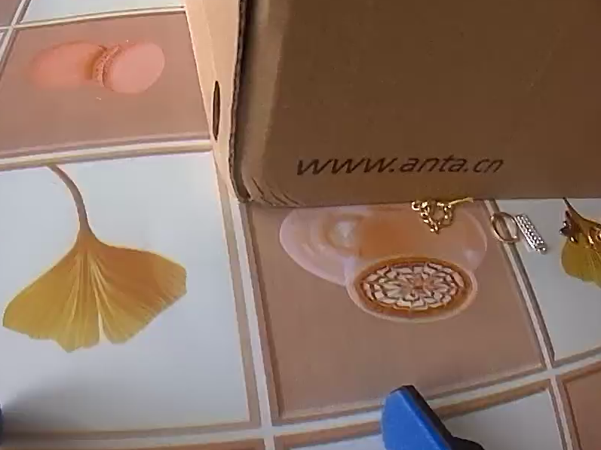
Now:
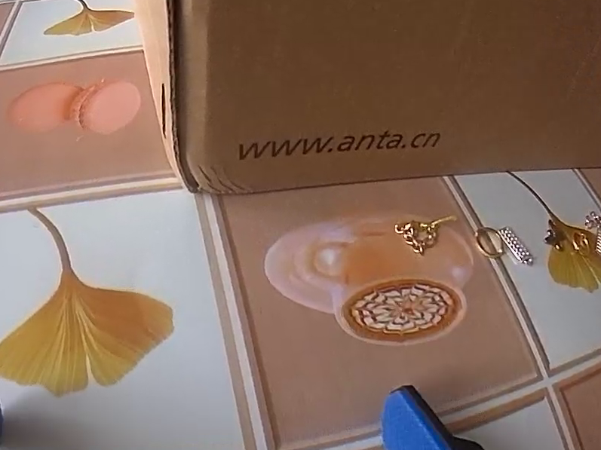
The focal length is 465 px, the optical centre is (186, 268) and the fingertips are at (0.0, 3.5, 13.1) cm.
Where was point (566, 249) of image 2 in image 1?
[581, 242]
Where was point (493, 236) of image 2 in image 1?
[509, 221]
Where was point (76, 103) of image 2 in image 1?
[99, 63]
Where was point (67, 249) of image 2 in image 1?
[85, 207]
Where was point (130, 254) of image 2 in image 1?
[147, 214]
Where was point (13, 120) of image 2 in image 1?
[36, 77]
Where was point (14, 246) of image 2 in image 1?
[32, 202]
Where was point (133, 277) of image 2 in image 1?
[148, 237]
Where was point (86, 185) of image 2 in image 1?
[107, 144]
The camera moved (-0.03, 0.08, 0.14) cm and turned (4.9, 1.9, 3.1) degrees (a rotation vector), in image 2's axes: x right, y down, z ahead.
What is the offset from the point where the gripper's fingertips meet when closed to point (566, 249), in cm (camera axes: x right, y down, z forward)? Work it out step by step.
Same point in image 1: (581, 242)
Lens distortion: too large to triangulate
Estimated depth: about 14.4 cm
Right of the camera: about 15.7 cm
Down from the camera: about -0.8 cm
Offset = (right, down, depth) - fingertips = (15.7, -0.8, 14.4) - (0.0, 3.5, 13.1) = (15.7, -4.3, 1.3) cm
Between the fingers? no
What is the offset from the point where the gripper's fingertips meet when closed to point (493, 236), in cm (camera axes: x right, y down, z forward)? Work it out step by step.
Same point in image 1: (509, 221)
Lens distortion: too large to triangulate
Estimated depth: about 14.7 cm
Right of the camera: about 11.6 cm
Down from the camera: about -1.2 cm
Offset = (right, down, depth) - fingertips = (11.6, -1.2, 14.7) - (0.0, 3.5, 13.1) = (11.6, -4.7, 1.6) cm
Between the fingers? no
